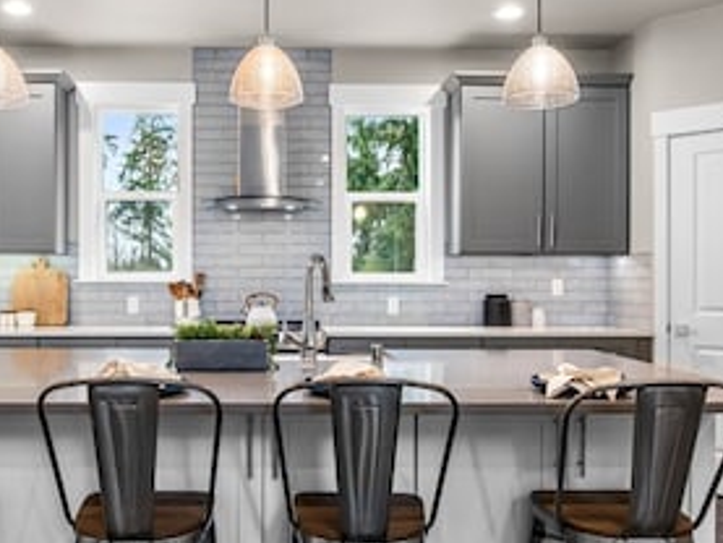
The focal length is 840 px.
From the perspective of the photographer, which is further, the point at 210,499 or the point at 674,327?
the point at 674,327

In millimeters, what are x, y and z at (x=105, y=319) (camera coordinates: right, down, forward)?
(-1644, 308, 5216)

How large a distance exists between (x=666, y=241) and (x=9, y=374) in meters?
3.79

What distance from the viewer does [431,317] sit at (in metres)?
5.47

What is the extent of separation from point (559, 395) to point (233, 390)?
0.87m

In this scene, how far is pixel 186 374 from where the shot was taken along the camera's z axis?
8.71 feet

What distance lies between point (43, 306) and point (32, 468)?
113 inches

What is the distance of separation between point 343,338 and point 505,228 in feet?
3.96

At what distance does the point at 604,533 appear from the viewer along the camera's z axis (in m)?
2.11

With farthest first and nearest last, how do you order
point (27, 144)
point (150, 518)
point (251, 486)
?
point (27, 144)
point (251, 486)
point (150, 518)

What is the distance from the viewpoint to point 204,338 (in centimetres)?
272

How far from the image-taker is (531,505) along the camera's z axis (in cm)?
242

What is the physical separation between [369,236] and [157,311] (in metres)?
1.46

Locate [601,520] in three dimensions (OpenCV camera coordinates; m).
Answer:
(0.60, 0.63, 2.19)

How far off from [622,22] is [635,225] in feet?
3.95

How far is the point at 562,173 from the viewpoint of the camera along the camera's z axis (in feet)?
17.2

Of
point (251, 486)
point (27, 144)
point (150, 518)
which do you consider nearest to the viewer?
point (150, 518)

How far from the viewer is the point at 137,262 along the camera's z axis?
5.33m

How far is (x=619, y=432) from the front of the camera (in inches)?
101

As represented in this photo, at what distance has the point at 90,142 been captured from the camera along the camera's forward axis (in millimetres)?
5264

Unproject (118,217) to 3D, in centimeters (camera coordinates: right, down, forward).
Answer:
(-159, -35, 533)

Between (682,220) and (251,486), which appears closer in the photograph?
(251,486)

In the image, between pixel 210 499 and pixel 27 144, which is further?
pixel 27 144
